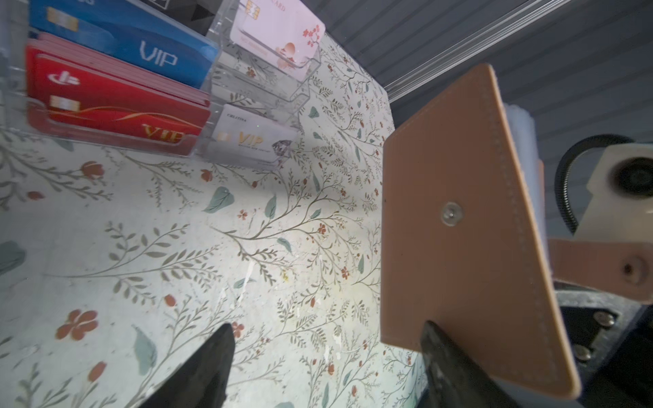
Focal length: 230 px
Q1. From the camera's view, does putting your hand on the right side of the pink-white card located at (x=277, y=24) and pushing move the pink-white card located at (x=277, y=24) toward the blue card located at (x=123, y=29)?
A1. yes

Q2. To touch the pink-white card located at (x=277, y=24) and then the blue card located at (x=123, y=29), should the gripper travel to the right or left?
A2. left

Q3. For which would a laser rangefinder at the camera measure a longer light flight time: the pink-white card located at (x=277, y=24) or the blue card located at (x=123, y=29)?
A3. the pink-white card

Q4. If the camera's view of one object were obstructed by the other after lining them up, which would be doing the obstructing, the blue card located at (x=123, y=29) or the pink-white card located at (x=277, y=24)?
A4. the blue card

